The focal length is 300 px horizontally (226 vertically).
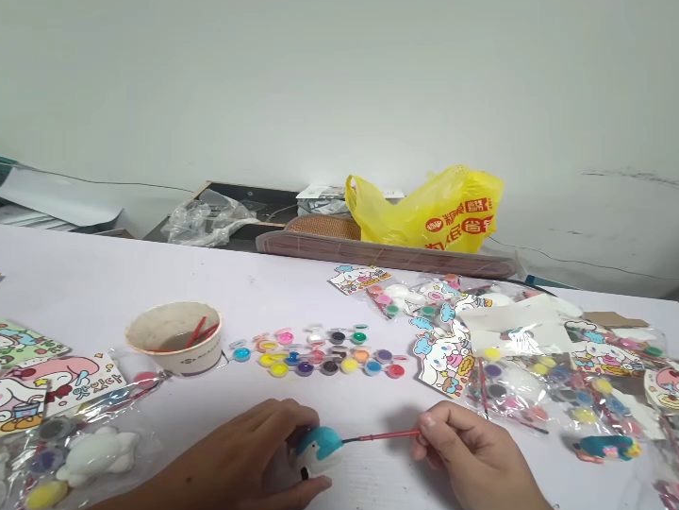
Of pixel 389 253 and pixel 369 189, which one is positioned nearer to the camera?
pixel 389 253

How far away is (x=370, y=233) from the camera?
60.0cm

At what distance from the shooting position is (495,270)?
49.8 cm

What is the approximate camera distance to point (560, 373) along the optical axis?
1.052ft

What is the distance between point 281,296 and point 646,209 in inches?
50.15

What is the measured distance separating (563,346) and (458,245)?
38.7 centimetres

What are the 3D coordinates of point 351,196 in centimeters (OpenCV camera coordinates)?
(2.5, -16.4, 67.2)

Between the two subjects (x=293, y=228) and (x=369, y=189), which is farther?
(x=293, y=228)

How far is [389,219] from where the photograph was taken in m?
0.585

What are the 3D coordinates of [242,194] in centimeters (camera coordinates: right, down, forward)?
(-29.1, -23.5, 93.5)

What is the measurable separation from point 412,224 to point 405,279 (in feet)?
0.585

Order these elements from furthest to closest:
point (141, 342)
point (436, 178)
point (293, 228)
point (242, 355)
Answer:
1. point (293, 228)
2. point (436, 178)
3. point (242, 355)
4. point (141, 342)

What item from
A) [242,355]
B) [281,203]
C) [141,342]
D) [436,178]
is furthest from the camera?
[281,203]

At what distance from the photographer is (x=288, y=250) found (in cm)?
48.1

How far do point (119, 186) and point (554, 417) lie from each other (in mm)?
1353

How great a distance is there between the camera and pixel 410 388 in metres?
0.290

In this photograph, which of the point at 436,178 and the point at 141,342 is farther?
the point at 436,178

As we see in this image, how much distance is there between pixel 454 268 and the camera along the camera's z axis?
0.487m

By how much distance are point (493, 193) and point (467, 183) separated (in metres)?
0.056

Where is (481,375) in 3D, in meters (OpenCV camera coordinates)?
(0.152, 0.169, 0.296)

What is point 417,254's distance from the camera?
0.455 metres

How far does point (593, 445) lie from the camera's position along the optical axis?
23.5cm

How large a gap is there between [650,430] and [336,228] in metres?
0.633
